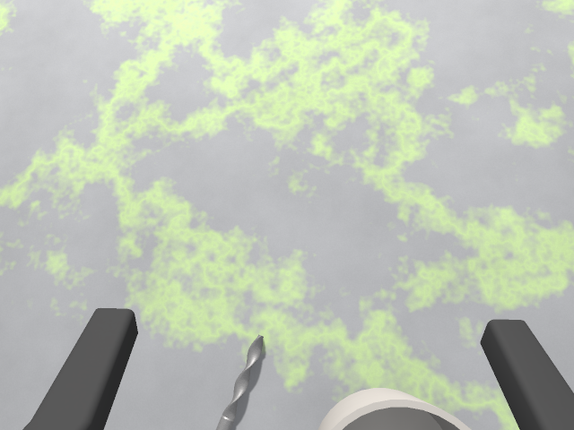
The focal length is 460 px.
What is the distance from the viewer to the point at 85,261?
310mm

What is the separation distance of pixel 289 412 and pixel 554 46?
306 mm

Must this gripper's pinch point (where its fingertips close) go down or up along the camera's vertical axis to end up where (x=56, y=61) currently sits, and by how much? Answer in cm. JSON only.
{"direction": "up", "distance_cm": 14.8}

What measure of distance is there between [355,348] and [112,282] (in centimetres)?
16.2

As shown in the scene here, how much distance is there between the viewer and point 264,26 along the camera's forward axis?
0.353 metres

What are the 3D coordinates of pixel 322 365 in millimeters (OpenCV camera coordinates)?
(21, 91, 278)

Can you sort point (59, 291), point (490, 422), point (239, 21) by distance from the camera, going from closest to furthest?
point (490, 422)
point (59, 291)
point (239, 21)

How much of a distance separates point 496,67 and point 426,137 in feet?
0.243

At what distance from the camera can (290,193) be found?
312 mm

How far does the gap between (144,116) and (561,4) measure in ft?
1.030

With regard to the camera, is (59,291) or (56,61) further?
(56,61)

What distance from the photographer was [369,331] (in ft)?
0.924

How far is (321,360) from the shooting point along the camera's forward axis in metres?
0.279

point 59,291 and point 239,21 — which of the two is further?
point 239,21

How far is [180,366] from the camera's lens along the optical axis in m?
0.285

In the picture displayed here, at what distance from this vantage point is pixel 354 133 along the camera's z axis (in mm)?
321

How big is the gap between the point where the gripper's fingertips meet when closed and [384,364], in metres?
0.177

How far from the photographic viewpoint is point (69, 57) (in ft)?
1.182

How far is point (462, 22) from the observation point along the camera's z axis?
1.114 feet

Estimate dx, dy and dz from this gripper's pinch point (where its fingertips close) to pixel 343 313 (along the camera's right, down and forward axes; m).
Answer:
(0.028, 0.032, 0.169)

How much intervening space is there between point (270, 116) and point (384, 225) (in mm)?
112

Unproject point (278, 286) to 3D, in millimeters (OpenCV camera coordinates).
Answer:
(-5, 45, 294)

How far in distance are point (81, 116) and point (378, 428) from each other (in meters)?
0.293

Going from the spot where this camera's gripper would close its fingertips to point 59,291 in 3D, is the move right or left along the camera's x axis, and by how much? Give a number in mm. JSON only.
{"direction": "left", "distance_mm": 156}

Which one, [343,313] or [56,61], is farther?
[56,61]

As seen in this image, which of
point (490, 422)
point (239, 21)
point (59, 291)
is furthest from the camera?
point (239, 21)

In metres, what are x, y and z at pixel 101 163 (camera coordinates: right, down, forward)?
(-0.132, -0.037, 0.331)
